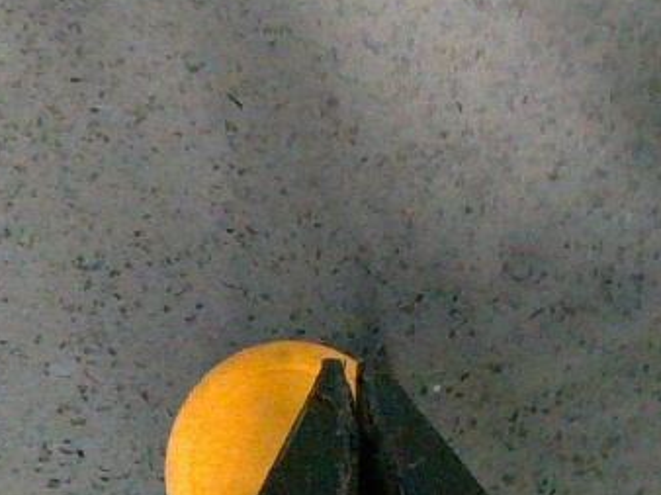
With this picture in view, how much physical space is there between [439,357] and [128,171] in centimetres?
10.0

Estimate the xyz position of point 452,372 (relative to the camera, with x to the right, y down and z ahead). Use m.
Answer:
(0.030, 0.031, 0.197)

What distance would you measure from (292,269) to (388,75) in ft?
0.212

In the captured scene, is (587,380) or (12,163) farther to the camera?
(12,163)

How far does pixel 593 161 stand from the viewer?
0.215 m

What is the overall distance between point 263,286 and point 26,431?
7.1cm

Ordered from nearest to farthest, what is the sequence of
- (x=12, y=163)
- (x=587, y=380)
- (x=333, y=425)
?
(x=333, y=425), (x=587, y=380), (x=12, y=163)

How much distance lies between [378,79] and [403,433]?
157mm

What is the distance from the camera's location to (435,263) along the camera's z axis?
20.6 centimetres

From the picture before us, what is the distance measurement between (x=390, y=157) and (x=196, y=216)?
0.056 metres

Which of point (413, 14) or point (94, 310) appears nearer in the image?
point (94, 310)

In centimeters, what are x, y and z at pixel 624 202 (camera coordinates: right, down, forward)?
(7.8, -1.2, 21.1)

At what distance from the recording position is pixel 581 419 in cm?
19.2

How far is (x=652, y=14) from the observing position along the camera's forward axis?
22.9 cm

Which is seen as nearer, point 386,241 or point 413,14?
point 386,241

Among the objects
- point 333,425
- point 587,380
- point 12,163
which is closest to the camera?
point 333,425

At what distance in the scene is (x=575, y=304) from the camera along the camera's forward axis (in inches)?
7.93

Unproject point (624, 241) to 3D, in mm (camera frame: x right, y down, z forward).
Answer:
(76, -2, 207)

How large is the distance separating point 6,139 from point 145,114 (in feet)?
0.138

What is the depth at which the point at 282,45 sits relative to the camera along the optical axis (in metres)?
0.231

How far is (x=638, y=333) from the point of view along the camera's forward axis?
0.653 feet

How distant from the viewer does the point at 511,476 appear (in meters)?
0.188

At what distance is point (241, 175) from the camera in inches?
8.54
